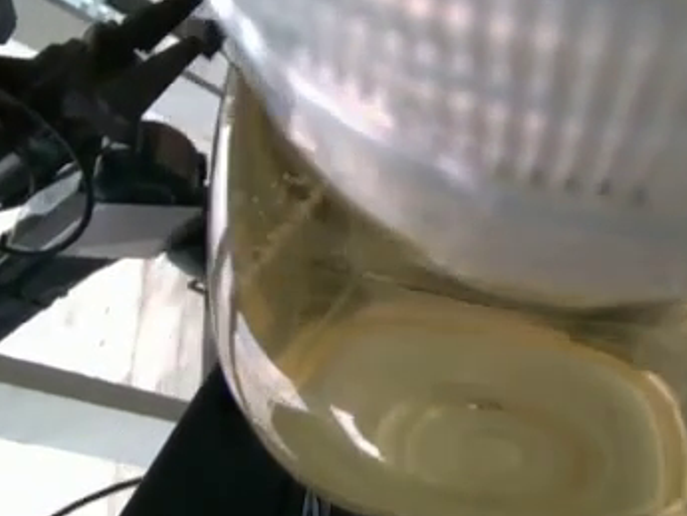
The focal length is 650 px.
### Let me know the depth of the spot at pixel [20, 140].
Approximately 478 millimetres

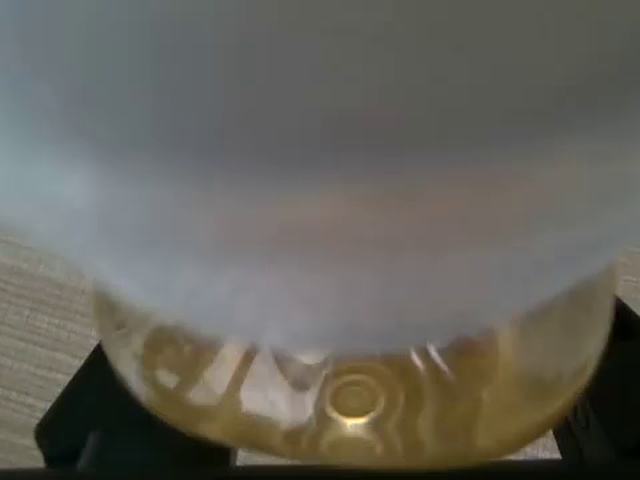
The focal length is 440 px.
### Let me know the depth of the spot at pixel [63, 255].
Approximately 192 millimetres

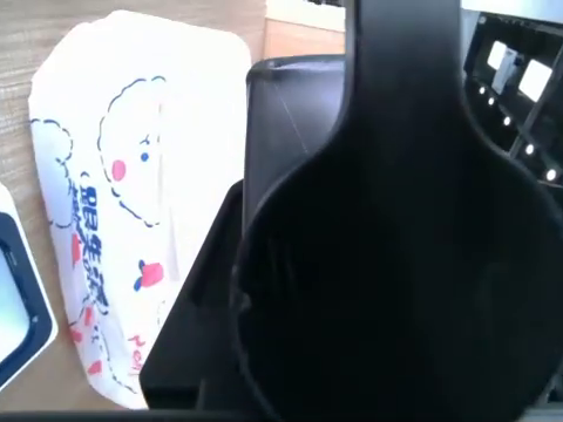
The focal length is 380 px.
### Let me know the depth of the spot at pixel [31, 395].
Approximately 311 millimetres

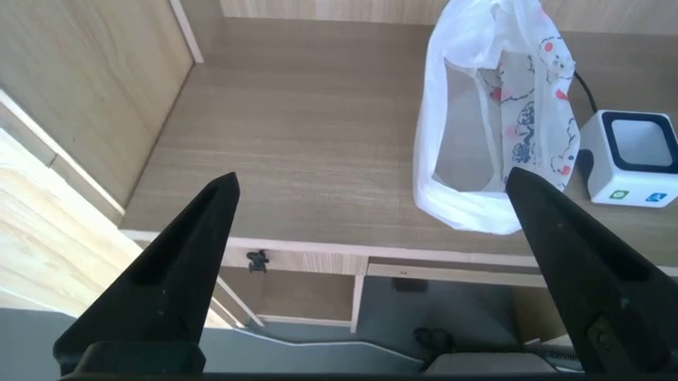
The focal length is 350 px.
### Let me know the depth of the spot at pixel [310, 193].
Approximately 450 millimetres

